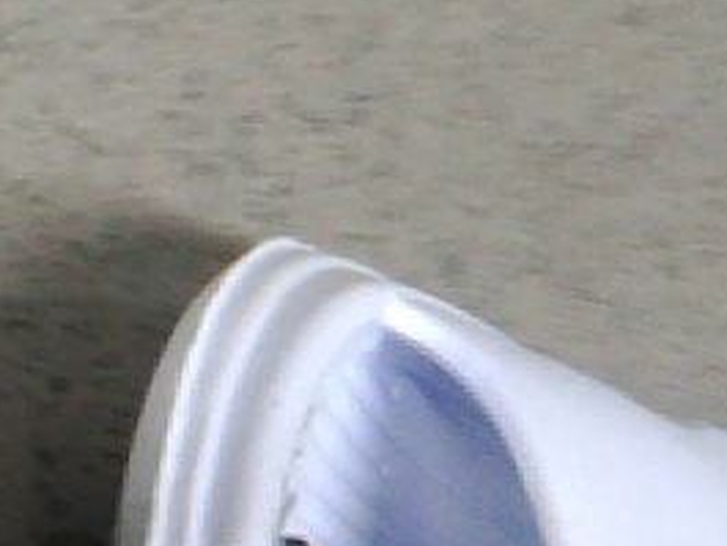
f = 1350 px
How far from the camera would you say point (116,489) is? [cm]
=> 17.3 centimeters
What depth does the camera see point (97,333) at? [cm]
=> 17.3 centimeters
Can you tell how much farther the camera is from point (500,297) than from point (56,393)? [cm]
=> 7.3 centimeters
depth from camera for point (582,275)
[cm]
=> 26.0 centimeters
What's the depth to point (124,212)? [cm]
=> 17.8 centimeters
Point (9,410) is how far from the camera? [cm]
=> 16.2 centimeters
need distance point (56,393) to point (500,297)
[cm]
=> 9.7 centimeters
